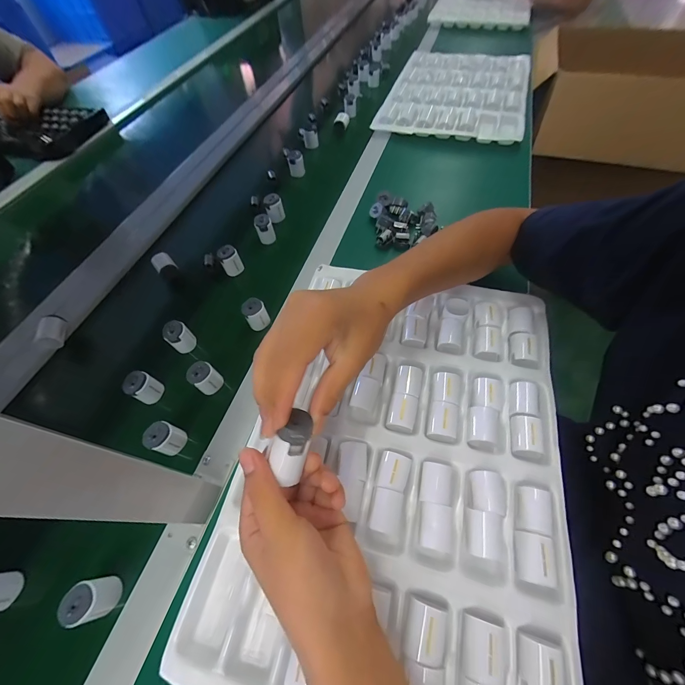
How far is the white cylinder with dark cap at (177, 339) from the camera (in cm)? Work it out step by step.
Endpoints: (165, 323), (192, 350)
Physical size ~ 5.3 cm
Size in the image = sqrt((192 - 165)**2 + (350 - 323)**2) = 38 px
Focal length ~ 300 px
Depth = focal length * physical size / size in the image = 300 * 5.3 / 38 = 41.8 cm
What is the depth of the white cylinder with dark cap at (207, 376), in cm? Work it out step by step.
Endpoints: (191, 365), (218, 390)
Physical size ~ 4.7 cm
Size in the image = sqrt((218 - 191)**2 + (390 - 365)**2) = 37 px
Depth = focal length * physical size / size in the image = 300 * 4.7 / 37 = 38.1 cm
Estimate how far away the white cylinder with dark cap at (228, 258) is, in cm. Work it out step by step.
Endpoints: (222, 245), (238, 276)
Physical size ~ 5.5 cm
Size in the image = sqrt((238 - 222)**2 + (276 - 245)**2) = 35 px
Depth = focal length * physical size / size in the image = 300 * 5.5 / 35 = 47.1 cm
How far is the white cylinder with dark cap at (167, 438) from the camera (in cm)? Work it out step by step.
Endpoints: (145, 429), (183, 448)
Physical size ~ 4.8 cm
Size in the image = sqrt((183 - 145)**2 + (448 - 429)**2) = 42 px
Depth = focal length * physical size / size in the image = 300 * 4.8 / 42 = 34.3 cm
